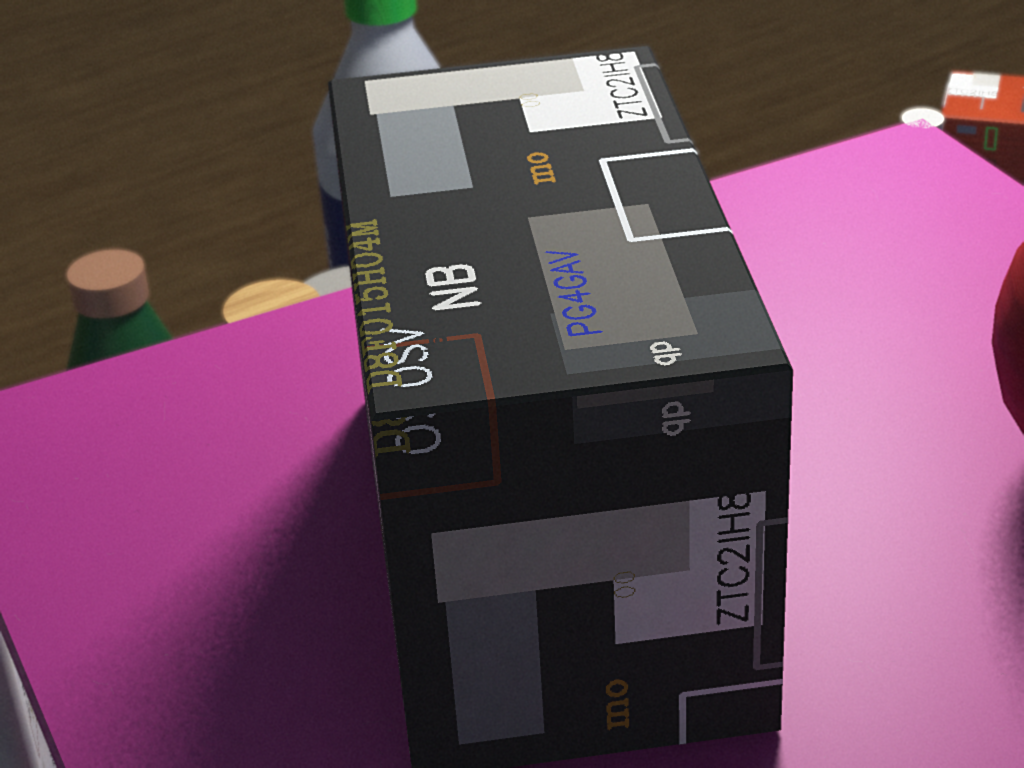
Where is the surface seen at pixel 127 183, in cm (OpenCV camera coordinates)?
(-50.4, -26.3, 262.2)

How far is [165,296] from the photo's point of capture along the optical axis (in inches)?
94.02

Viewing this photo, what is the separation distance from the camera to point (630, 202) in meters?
0.340

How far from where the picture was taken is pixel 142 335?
787mm

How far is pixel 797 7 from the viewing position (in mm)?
2953

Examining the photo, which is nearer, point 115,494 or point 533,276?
point 533,276

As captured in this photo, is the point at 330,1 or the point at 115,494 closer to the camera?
the point at 115,494

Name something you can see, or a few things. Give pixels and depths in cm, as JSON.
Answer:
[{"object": "box", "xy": [563, 412], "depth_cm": 29.7}]

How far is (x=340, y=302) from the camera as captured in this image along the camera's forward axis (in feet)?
1.517

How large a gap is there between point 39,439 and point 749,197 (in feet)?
0.597

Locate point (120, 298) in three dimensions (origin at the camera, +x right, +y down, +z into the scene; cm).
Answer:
(-15.2, -3.3, 77.4)

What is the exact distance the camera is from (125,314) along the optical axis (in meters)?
0.781

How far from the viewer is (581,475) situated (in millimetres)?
305

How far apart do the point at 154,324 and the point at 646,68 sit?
446 mm

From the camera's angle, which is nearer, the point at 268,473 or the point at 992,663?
the point at 992,663

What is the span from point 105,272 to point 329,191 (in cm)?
12.4

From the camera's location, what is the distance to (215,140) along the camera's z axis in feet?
8.881

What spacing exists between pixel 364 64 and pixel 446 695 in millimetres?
544
